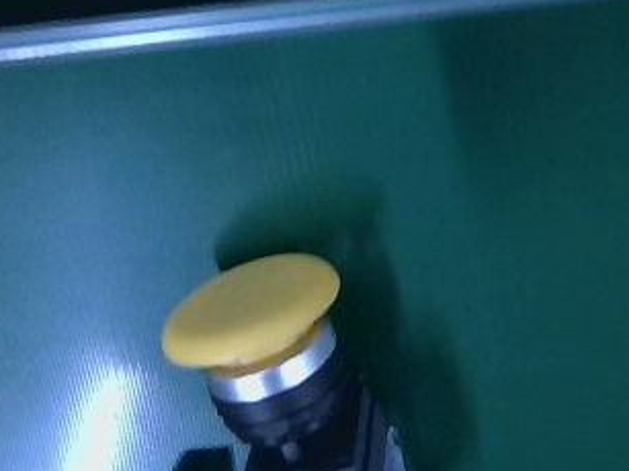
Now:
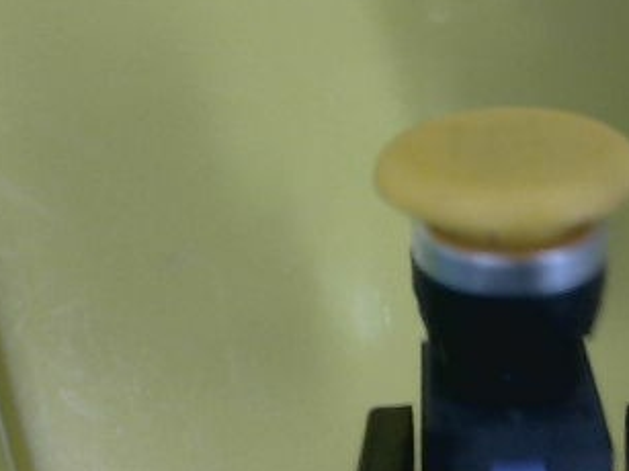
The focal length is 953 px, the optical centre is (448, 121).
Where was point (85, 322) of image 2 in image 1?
out of view
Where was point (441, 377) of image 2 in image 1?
moved
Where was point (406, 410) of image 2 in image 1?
on the gripper
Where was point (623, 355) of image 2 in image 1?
out of view
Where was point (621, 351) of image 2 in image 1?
out of view
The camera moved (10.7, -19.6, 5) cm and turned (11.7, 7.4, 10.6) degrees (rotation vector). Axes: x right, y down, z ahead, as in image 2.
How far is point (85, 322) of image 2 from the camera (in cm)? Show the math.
Same point in image 1: out of view, so can't triangulate
Depth ≈ 20.2 cm
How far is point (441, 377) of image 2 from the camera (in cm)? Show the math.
Same point in image 1: it moved, so can't triangulate
Depth ≈ 14.2 cm
